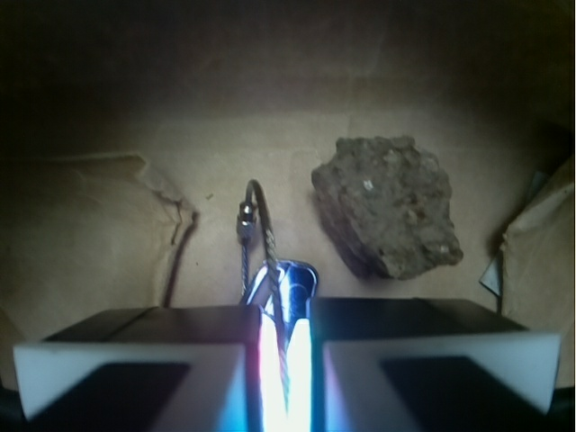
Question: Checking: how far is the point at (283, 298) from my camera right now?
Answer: Depth: 3.1 inches.

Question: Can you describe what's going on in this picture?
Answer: A gripper with two dark, pale-edged fingers is at the bottom of the view, above what looks like a brown cardboard surface. A rough grey-brown rock lies to the right, and a thin looped metal cable with a shiny metal piece is near the middle. Brown flaps or pieces of paper-like material are at the left and right sides.

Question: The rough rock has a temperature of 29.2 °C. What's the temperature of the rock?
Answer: The rock's temperature is 29.2 °C.

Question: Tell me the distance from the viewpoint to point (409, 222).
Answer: About 2.5 inches from the camera.

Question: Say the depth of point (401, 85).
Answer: It's about 3.6 inches away.

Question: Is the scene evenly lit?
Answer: No, it's dim overall, with a bright bluish-white glare near the bottom centre.

